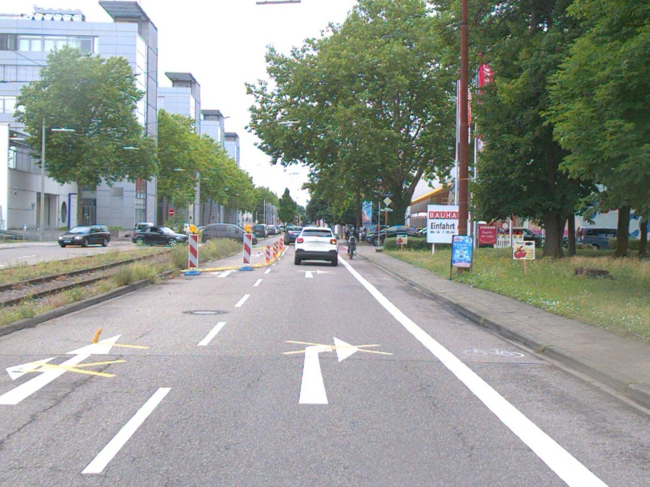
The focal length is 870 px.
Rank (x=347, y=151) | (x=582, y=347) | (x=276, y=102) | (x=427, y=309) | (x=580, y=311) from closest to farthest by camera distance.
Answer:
(x=582, y=347)
(x=580, y=311)
(x=427, y=309)
(x=347, y=151)
(x=276, y=102)

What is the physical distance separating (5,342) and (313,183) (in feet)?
221

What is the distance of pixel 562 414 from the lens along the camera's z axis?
7.63 metres

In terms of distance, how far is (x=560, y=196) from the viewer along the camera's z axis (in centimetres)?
4038

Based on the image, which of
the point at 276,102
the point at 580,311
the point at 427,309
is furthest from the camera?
the point at 276,102

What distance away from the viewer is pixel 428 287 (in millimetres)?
23960

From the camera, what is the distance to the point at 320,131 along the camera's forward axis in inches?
2815

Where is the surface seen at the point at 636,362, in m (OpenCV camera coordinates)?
(3.61, 1.32, 10.03)

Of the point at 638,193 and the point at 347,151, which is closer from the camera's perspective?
the point at 638,193

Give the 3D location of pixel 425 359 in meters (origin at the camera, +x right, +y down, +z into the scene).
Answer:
(1.26, 1.38, 10.96)

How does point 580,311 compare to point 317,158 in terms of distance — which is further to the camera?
point 317,158

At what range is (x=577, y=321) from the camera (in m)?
14.4

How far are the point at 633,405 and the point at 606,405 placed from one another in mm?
242

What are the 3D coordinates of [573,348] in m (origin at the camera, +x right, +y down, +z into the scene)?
(3.29, 1.33, 11.49)

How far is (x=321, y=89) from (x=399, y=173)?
10.3 m

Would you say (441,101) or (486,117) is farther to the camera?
(441,101)

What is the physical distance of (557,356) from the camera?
11227 mm

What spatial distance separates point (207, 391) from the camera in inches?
336

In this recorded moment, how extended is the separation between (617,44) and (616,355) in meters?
13.9

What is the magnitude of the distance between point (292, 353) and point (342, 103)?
60.3 m

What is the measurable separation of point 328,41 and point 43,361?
65283 mm

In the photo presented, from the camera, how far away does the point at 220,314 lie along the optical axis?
16.4 metres

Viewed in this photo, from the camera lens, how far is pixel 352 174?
7116 cm
